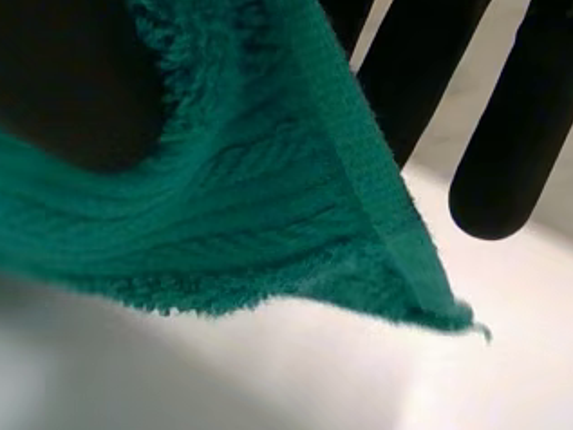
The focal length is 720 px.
The spot at pixel (564,392) is at a depth of 0.293 metres.
The 3D distance between the spot at pixel (568,327) and the spot at pixel (526,326) comes to 0.031 metres.
The camera is separated from the spot at pixel (561,376) by 0.304 metres.
